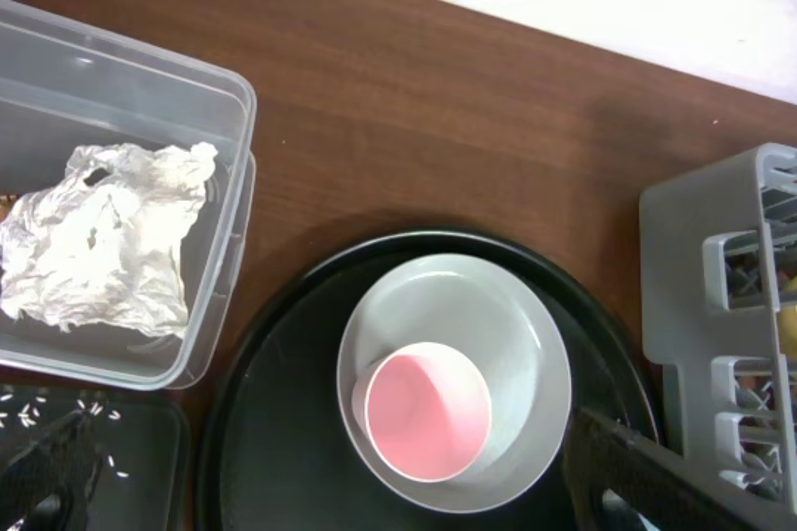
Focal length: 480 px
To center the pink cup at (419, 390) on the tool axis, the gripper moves 0.064 m right and 0.170 m down.
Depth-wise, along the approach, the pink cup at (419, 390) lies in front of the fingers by 0.212 m.
